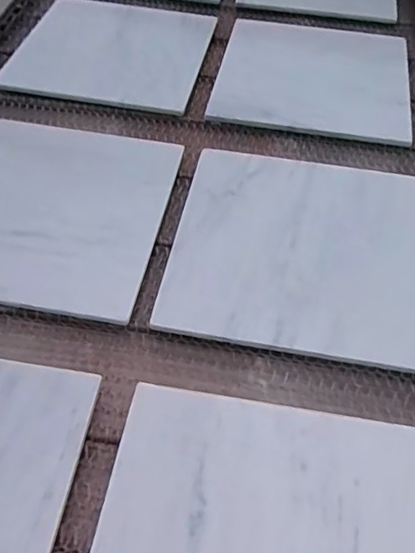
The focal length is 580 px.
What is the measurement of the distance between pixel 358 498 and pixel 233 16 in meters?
0.87

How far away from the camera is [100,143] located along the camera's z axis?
780 mm

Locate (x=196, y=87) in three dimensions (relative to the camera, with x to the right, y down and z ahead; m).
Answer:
(-0.017, -0.295, 0.894)

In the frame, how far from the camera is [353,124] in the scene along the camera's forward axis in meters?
0.84

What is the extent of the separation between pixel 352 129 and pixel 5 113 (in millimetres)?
513

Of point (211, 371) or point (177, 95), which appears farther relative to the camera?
point (177, 95)

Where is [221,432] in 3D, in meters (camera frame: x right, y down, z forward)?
(0.013, 0.143, 0.530)

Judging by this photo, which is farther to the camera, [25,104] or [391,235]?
[25,104]

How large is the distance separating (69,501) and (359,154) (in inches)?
23.14

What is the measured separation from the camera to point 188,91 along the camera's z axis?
2.903ft

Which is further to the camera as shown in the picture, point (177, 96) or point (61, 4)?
point (61, 4)

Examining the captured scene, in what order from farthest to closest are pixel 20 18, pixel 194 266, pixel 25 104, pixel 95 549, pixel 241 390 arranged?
pixel 20 18, pixel 25 104, pixel 194 266, pixel 241 390, pixel 95 549

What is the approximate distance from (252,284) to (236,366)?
3.94 inches

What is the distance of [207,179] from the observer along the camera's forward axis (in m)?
0.75

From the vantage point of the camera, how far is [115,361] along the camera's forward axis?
0.60 meters

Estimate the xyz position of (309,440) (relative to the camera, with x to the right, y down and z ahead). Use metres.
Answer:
(0.093, 0.149, 0.525)

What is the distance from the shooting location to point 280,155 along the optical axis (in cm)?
80.7

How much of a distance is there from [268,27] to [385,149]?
344 millimetres

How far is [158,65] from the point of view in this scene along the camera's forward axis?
3.003ft

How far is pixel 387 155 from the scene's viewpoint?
0.81m

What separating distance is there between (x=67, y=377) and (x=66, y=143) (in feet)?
1.16

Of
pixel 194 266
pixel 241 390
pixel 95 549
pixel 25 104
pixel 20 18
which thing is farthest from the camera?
pixel 20 18

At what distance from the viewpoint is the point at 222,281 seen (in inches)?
25.49
